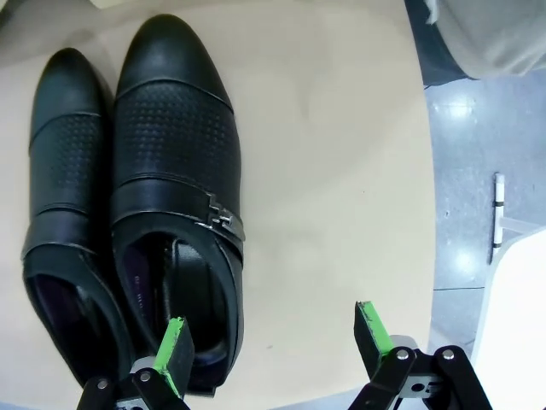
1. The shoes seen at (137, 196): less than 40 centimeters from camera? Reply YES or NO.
YES
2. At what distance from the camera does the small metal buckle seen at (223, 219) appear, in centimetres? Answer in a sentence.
The depth of the small metal buckle seen at (223, 219) is 18.0 centimeters.
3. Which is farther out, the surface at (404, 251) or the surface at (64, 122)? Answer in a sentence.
Of the surface at (404, 251) and the surface at (64, 122), the camera is farther from the surface at (404, 251).
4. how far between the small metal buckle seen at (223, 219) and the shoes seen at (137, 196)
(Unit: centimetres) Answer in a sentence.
As the crow flies, the small metal buckle seen at (223, 219) to the shoes seen at (137, 196) is 5.1 centimeters.
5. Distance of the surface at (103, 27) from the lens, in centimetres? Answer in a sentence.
The surface at (103, 27) lies at roughly 21.1 centimeters from the camera.
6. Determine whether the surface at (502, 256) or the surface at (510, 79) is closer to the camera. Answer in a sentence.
Between the surface at (502, 256) and the surface at (510, 79), the one that comes first in depth is the surface at (502, 256).
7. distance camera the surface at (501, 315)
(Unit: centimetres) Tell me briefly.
The depth of the surface at (501, 315) is 32.7 centimeters.
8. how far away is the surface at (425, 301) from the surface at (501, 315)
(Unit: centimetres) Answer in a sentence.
The surface at (501, 315) and the surface at (425, 301) sit about 16.0 centimeters from each other.
